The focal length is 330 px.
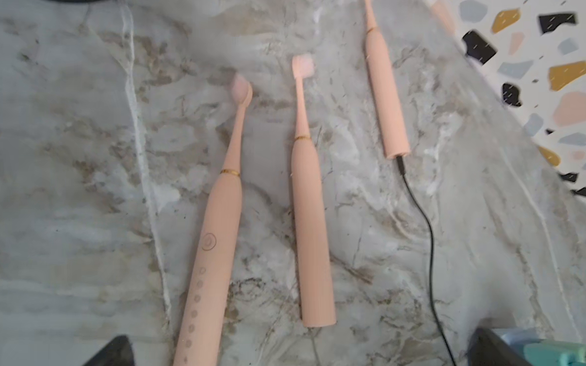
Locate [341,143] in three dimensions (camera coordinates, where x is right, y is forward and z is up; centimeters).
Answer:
(4.7, 31.4, 3.6)

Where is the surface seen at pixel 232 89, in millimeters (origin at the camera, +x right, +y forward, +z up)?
(-45, 245, 66)

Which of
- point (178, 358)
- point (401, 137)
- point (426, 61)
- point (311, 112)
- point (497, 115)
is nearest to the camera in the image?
point (178, 358)

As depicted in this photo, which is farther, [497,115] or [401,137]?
[497,115]

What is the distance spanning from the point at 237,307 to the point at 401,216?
185 mm

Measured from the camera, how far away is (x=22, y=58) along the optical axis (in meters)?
0.20

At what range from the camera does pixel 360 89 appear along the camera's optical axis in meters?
0.34

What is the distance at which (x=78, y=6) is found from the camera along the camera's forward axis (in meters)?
0.22

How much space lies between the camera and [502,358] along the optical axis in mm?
80

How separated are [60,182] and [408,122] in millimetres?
330

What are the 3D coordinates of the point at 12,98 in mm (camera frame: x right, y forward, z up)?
(-161, 191, 46)

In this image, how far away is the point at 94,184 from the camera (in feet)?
0.67

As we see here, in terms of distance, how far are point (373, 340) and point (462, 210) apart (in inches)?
7.66

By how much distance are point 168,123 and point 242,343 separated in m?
0.15

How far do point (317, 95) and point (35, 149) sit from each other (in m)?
0.22

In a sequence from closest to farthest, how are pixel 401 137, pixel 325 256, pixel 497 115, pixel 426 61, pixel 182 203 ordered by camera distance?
pixel 182 203
pixel 325 256
pixel 401 137
pixel 426 61
pixel 497 115

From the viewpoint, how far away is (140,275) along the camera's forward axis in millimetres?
206

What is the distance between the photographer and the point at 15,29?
197mm

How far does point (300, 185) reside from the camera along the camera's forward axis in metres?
0.26

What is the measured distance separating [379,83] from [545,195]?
36.6cm

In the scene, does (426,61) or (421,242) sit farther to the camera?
(426,61)

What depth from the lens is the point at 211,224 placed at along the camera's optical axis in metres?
0.21
